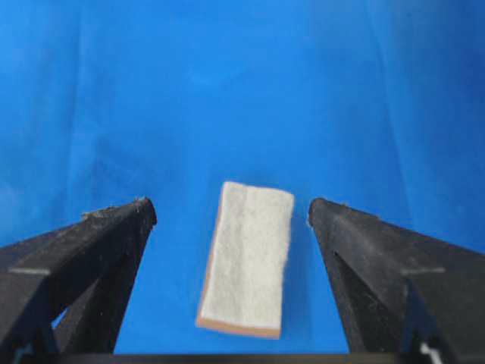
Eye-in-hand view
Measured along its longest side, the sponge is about 110mm.
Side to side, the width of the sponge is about 55mm.
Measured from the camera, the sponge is 355mm away.
